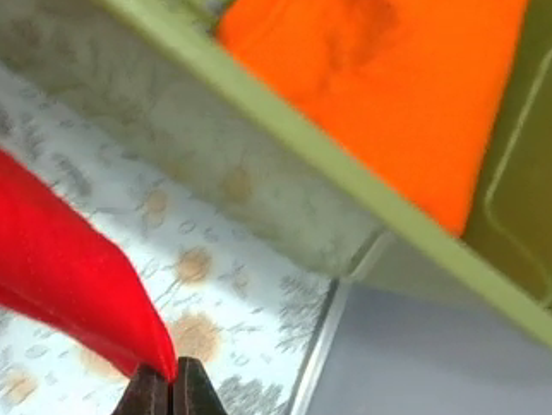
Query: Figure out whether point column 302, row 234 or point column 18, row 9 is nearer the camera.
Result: point column 18, row 9
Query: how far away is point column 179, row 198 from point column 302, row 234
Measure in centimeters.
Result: 7.7 centimetres
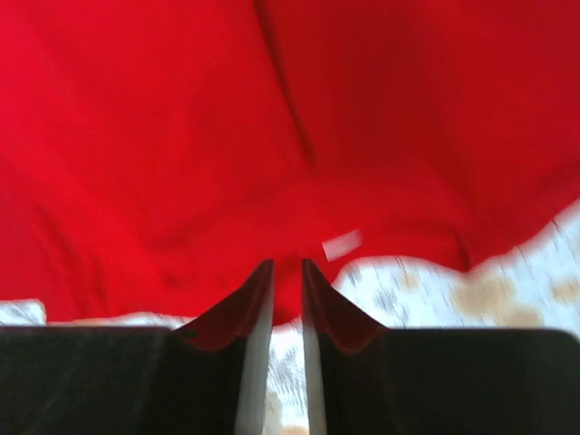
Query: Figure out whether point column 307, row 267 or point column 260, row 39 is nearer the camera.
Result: point column 307, row 267
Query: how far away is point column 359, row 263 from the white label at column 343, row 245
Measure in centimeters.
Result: 1.9 centimetres
